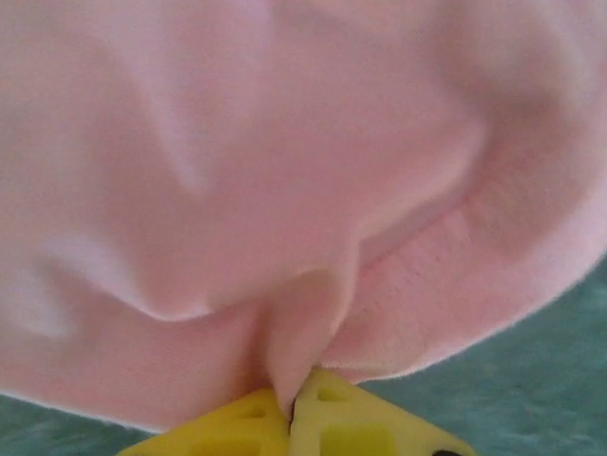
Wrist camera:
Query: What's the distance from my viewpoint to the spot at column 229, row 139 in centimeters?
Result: 9.3
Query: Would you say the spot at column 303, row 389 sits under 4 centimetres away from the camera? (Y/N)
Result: N
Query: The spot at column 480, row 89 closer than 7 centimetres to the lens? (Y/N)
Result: N
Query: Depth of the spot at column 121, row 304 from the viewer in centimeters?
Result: 9.5
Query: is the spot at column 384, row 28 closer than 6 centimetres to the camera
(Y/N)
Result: N
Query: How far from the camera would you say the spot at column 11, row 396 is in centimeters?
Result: 9.2
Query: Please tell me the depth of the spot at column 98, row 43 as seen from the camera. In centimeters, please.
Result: 8.7
